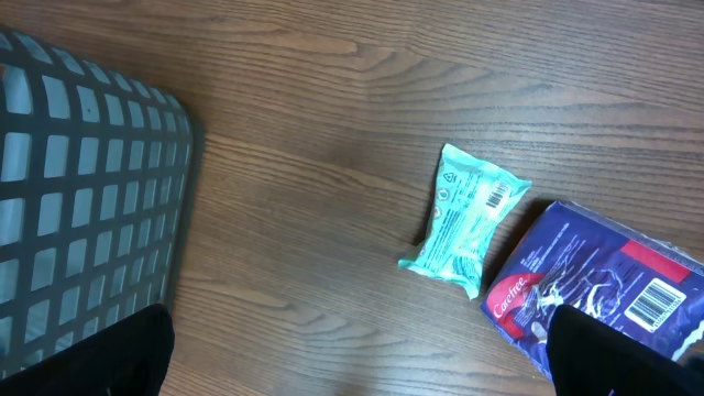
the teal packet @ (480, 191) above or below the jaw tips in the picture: above
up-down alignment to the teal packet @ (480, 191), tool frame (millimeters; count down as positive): +65
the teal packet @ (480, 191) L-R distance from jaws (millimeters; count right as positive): +116
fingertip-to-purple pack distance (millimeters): 237
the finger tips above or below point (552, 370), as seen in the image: above
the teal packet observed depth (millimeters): 327
